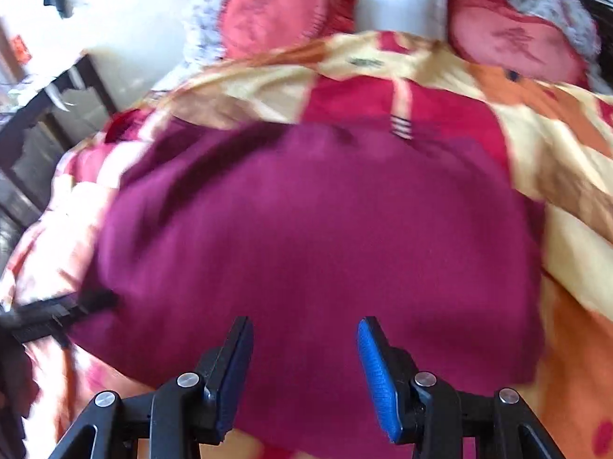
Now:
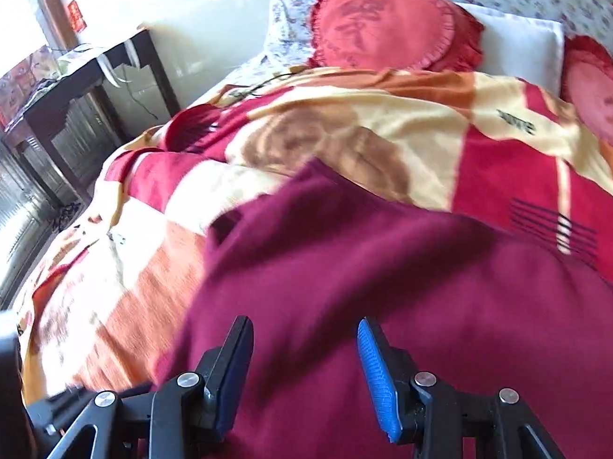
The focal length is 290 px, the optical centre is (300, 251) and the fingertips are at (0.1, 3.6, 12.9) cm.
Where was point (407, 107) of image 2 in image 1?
[263, 73]
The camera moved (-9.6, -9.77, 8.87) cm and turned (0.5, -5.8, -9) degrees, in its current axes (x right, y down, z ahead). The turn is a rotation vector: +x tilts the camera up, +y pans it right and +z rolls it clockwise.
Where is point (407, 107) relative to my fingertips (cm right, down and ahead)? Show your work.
In image 1: (263, 73)
Lens distortion: too large to triangulate
Estimated depth ≈ 27.5 cm
Right of the camera ≈ 11.7 cm
Down from the camera ≈ -15.8 cm
Offset = (right, down, depth) - fingertips = (11.7, -15.8, 27.5) - (0.1, 3.6, 12.9) = (11.6, -19.4, 14.6) cm
Between the fingers? no
